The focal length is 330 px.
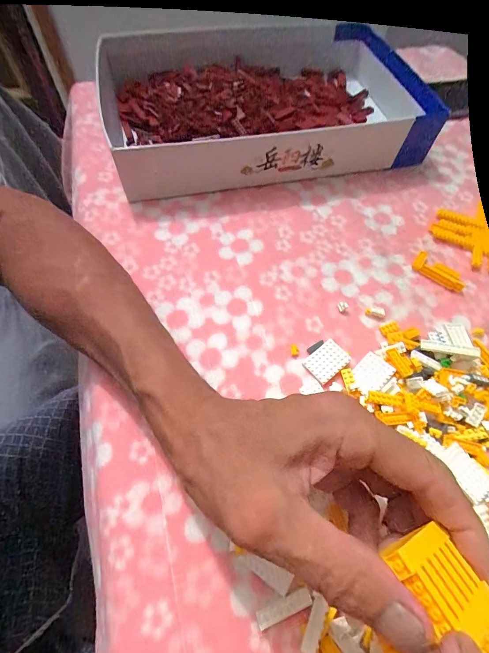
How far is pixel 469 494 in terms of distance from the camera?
205mm

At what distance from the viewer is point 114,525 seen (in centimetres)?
20.3

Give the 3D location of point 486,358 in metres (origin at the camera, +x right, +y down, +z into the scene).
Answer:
(0.194, 0.026, 0.264)

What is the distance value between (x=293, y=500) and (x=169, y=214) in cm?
29.3

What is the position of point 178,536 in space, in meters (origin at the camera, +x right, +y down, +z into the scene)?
(-0.041, 0.128, 0.201)

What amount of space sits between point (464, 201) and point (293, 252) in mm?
219

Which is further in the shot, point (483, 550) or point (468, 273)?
point (468, 273)

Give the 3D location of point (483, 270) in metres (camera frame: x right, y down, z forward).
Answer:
(0.235, -0.055, 0.322)

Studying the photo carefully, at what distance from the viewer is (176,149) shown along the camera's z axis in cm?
29.7

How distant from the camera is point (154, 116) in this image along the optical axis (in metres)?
0.38

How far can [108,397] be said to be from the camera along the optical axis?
0.24m

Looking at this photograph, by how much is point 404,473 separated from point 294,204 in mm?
295

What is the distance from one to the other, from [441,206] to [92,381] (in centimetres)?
39.6

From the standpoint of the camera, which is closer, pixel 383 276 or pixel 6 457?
pixel 383 276

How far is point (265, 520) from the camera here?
0.392 ft

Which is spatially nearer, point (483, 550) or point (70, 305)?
point (483, 550)

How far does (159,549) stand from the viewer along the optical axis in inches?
7.78

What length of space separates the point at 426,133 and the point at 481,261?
0.16m

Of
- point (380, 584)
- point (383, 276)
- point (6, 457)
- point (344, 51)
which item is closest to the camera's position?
point (380, 584)

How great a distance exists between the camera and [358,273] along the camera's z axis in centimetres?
31.3

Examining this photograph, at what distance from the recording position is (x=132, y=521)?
0.670ft

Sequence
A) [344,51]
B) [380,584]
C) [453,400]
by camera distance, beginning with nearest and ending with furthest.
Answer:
[380,584], [453,400], [344,51]

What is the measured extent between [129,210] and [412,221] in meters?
0.30
